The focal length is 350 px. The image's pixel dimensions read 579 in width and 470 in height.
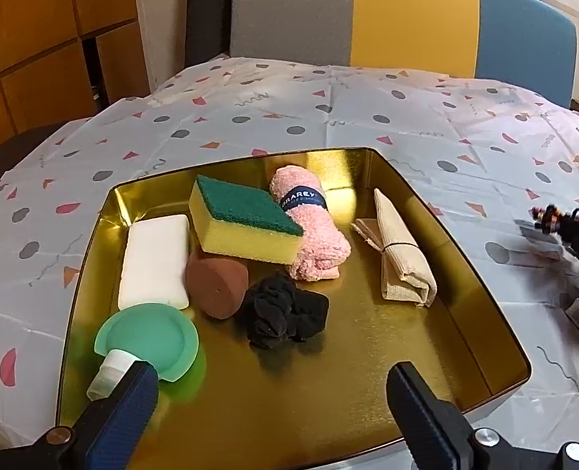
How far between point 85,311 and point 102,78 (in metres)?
1.177

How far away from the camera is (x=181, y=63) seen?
1338 mm

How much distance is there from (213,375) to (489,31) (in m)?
1.116

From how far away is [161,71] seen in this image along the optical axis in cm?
136.8

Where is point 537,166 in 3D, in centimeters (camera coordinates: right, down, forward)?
(42.9, -12.9, 48.5)

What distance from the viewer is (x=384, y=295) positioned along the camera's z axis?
254 millimetres

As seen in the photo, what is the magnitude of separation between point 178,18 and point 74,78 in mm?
529

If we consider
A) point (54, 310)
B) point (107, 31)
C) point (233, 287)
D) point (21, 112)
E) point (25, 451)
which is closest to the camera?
point (25, 451)

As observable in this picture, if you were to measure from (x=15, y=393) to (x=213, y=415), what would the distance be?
0.173 metres

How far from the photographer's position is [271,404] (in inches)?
8.07

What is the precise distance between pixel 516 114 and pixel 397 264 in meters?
0.640

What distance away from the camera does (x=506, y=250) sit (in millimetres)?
321

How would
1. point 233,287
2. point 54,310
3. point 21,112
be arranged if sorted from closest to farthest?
point 233,287, point 54,310, point 21,112

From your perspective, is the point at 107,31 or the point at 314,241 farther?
the point at 107,31

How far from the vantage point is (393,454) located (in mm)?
176

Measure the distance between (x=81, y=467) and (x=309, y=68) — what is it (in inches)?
34.02

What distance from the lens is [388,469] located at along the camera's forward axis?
6.68 inches

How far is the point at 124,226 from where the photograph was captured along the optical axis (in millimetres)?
335

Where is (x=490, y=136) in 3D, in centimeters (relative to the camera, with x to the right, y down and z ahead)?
(37.7, -19.2, 55.9)

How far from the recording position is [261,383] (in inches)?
8.53

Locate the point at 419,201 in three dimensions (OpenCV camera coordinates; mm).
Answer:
(112, -30, 285)

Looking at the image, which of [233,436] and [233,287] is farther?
[233,287]
